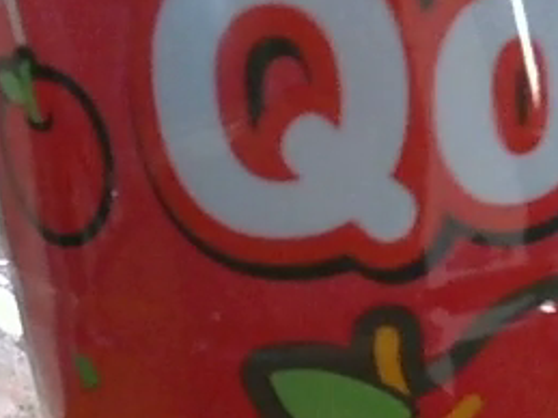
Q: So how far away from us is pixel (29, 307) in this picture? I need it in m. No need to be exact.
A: 0.07
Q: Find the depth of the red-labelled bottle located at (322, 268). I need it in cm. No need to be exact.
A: 5
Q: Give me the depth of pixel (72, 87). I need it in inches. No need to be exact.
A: 2
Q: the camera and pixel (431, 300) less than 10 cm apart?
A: yep
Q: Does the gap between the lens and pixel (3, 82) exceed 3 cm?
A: yep
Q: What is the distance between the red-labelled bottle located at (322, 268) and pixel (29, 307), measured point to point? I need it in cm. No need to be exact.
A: 3
